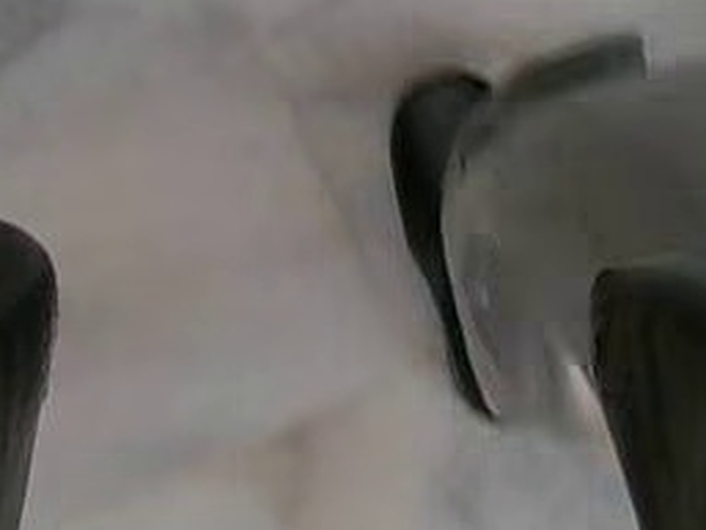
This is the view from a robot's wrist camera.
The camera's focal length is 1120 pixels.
camera-to-point at <9, 259> distance ... 9.3 cm
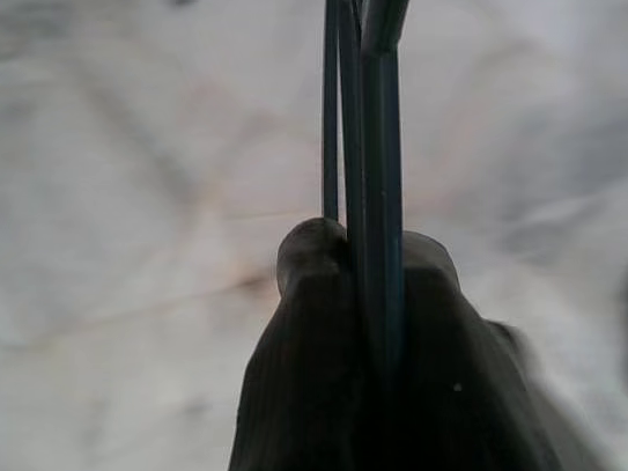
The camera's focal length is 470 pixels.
camera-to-point at <527, 206> distance ... 60.7 cm
